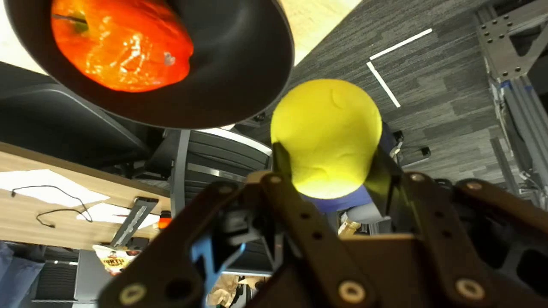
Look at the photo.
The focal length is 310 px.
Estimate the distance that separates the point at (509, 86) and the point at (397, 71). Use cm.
about 44.5 cm

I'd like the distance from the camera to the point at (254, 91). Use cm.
about 27.3 cm

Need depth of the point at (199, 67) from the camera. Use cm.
about 28.3 cm

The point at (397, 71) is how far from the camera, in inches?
about 56.9 in

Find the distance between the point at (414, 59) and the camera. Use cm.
about 138.9 cm

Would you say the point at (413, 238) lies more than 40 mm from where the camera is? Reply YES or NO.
YES

